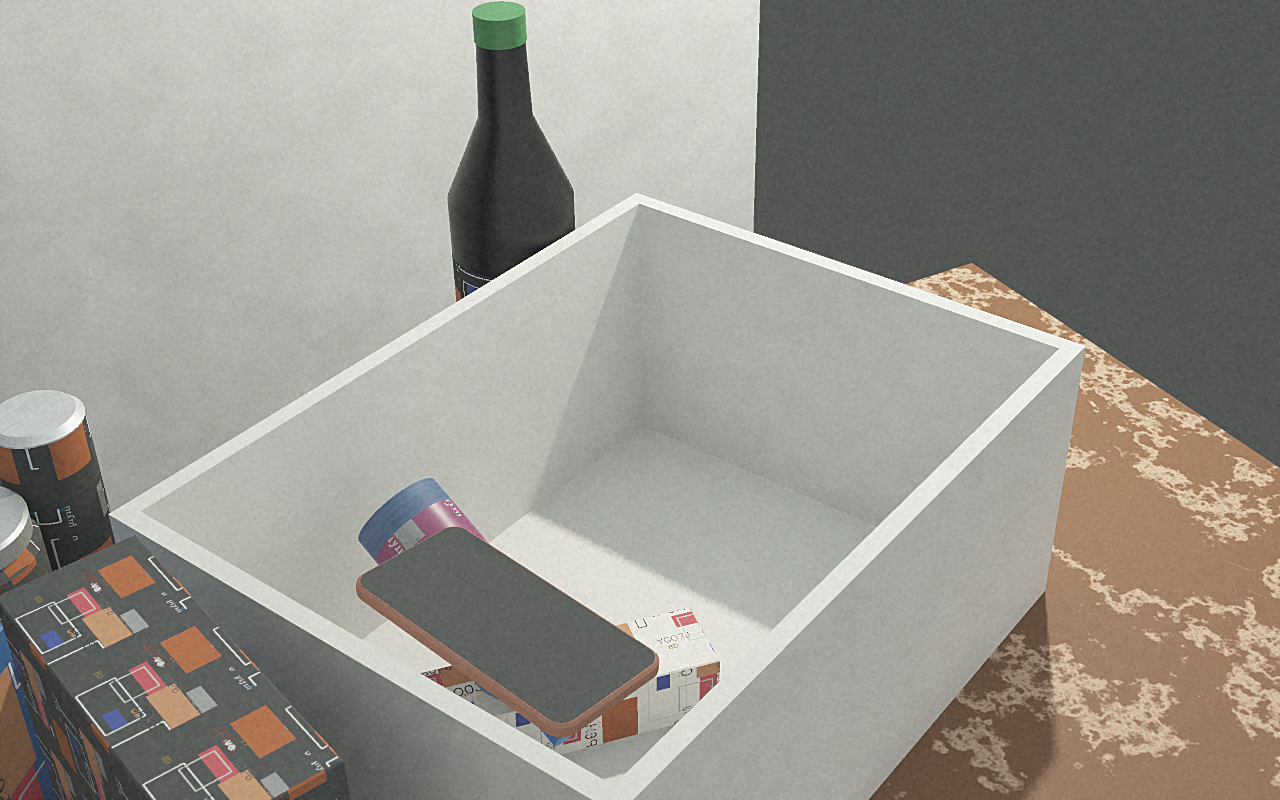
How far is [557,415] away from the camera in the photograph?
39.82 inches

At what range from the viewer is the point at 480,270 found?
97.3cm

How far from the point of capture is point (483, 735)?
2.092ft

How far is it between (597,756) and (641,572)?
0.15m

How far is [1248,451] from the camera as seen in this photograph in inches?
42.13

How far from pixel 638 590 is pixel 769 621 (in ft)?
0.26

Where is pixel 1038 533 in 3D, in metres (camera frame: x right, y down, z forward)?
(0.222, 0.074, 0.910)

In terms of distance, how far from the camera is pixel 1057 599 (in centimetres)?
95.3

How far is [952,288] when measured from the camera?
1.25 metres

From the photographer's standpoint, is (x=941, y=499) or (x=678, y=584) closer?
(x=941, y=499)

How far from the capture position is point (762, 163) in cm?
313.4

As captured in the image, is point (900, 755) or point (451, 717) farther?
point (900, 755)

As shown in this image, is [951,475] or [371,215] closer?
[951,475]

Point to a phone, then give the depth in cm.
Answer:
(509, 630), 75.2 cm

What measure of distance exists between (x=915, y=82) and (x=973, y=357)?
265.1 centimetres

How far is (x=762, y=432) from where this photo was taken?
1031 millimetres

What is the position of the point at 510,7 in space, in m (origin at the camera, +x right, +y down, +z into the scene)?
(-0.073, -0.221, 0.921)

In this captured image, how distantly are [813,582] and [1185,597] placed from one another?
216 millimetres
